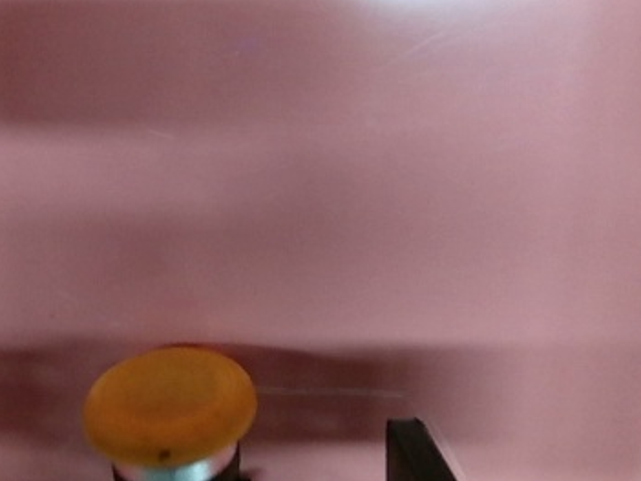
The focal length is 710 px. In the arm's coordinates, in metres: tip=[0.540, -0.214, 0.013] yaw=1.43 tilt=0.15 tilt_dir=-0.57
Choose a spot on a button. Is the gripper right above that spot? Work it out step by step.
Button: at (170, 412)
Spot straight below the gripper: (180, 443)
Error right in the picture ≈ -0.001 m
Error up in the picture ≈ 0.012 m
Picture right, in the arm's axes = (cos(yaw), sin(yaw)) = (cos(1.43), sin(1.43)) = (0.140, 0.990)
Picture up, in the arm's axes = (-sin(yaw), cos(yaw)) = (-0.990, 0.140)
Move = error right × picture right + error up × picture up = -0.001 × (0.140, 0.990) + 0.012 × (-0.990, 0.140) = (-0.012, 0.001) m
Goal = tip + move = (0.540, -0.214) + (-0.012, 0.001) = (0.528, -0.213) m
Distance to move = √((-0.012)² + 0.001²) = 0.012 m
Lined up (within 0.02 m)? 0.012 < 0.02, so yes
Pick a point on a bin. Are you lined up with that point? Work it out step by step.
Bin: at (241, 110)
Spot straight below the gripper: (180, 443)
Error right in the picture ≈ 0.015 m
Error up in the picture ≈ 0.076 m
Picture right, in the arm's axes = (cos(yaw), sin(yaw)) = (cos(1.43), sin(1.43)) = (0.140, 0.990)
Picture up, in the arm's axes = (-sin(yaw), cos(yaw)) = (-0.990, 0.140)
Move = error right × picture right + error up × picture up = 0.015 × (0.140, 0.990) + 0.076 × (-0.990, 0.140) = (-0.073, 0.025) m
Goal = tip + move = (0.540, -0.214) + (-0.073, 0.025) = (0.467, -0.189) m
Distance to move = √((-0.073)² + 0.025²) = 0.077 m
Lined up (within 0.02 m)? 0.077 ≥ 0.02, so no
